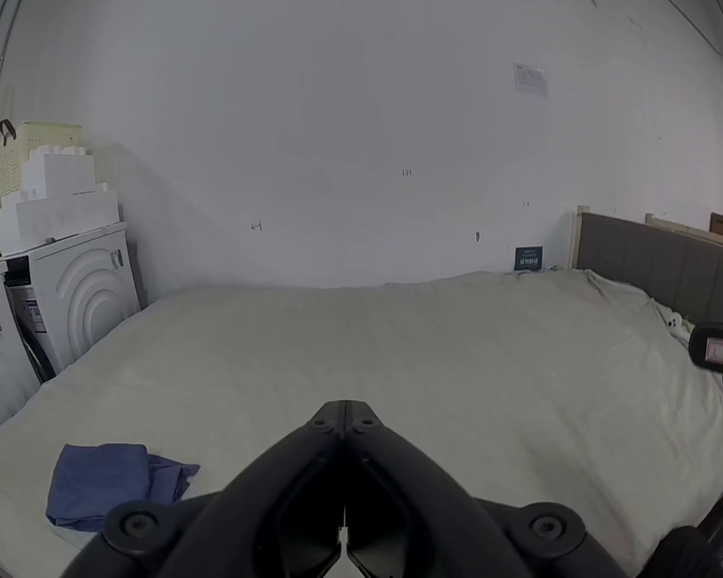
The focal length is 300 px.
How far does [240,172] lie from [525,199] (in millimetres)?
1316

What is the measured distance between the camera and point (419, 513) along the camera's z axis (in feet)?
0.17

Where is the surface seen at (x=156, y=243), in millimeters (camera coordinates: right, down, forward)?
(-948, -201, 1154)

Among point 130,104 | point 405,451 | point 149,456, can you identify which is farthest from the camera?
point 130,104

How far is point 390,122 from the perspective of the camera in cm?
110.4

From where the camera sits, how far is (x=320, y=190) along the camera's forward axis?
1.17 meters

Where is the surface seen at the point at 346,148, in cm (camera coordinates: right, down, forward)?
(-5.9, -57.3, 112.2)

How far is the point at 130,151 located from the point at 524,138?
1.87 m

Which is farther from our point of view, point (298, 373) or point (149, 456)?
point (298, 373)

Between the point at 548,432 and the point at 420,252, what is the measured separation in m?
0.96

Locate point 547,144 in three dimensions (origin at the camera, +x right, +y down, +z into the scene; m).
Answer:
(0.941, -0.706, 1.187)

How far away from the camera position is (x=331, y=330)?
0.83m

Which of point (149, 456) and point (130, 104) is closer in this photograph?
point (149, 456)

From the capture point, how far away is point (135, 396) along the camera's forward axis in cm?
49.6

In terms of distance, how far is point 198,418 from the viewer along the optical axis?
0.47 meters

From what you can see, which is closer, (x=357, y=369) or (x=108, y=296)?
(x=357, y=369)

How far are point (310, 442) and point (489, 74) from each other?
155.1 cm

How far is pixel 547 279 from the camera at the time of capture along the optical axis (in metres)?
1.15

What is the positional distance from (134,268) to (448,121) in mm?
1627

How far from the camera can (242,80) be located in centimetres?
97.1

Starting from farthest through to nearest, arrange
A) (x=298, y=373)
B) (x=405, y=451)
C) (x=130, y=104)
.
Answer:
1. (x=130, y=104)
2. (x=298, y=373)
3. (x=405, y=451)

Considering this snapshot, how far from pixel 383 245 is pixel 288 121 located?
66.1 cm

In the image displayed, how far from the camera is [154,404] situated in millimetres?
485
